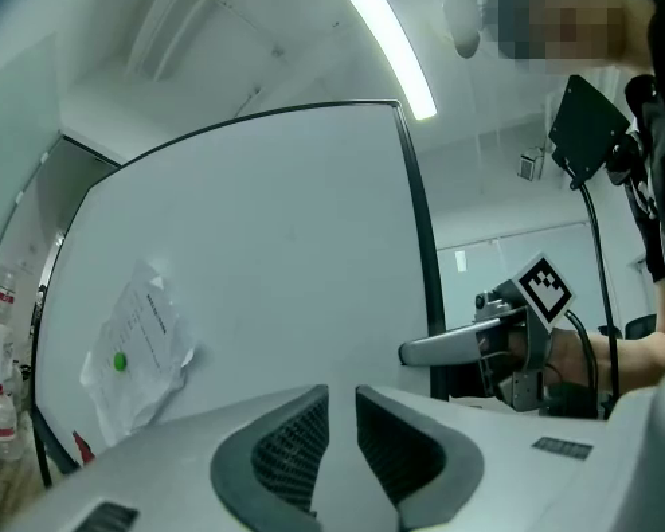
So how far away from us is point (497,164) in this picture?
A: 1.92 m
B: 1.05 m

A

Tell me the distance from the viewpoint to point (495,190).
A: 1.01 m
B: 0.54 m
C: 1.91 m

C

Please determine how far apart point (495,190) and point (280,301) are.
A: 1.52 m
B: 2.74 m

B

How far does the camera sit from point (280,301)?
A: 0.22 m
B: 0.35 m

A

